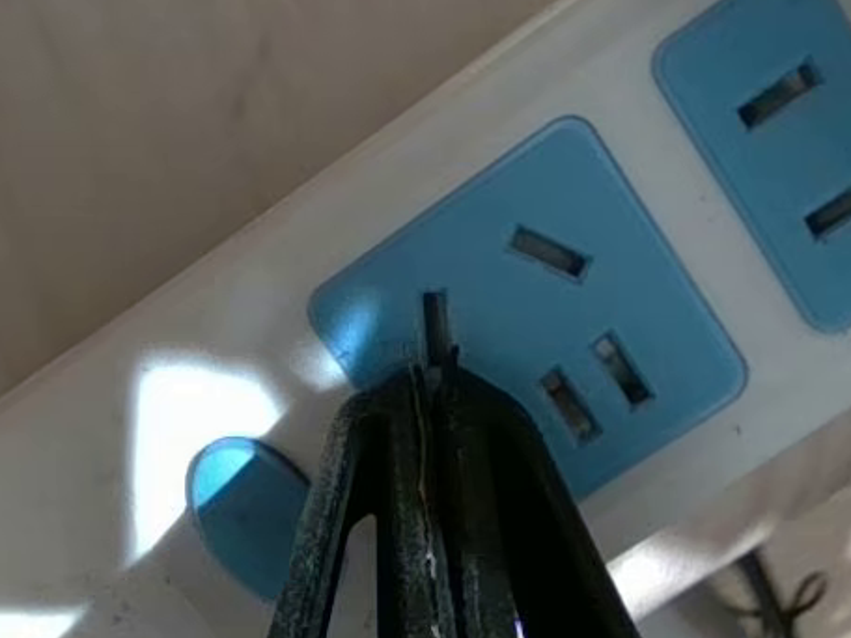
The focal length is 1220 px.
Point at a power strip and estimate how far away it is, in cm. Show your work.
Location: (713, 150)
Edge pixels: (427, 99), (700, 512)
Apparent size = √((700 − 427)² + (512 − 99)²) = 495 px
True size ≈ 5.4 cm
Depth = focal length × true size ÷ apparent size = 1220 × 5.4 ÷ 495 = 13.3 cm
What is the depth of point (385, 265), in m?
0.13
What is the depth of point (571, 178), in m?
0.12
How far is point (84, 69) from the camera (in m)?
0.16
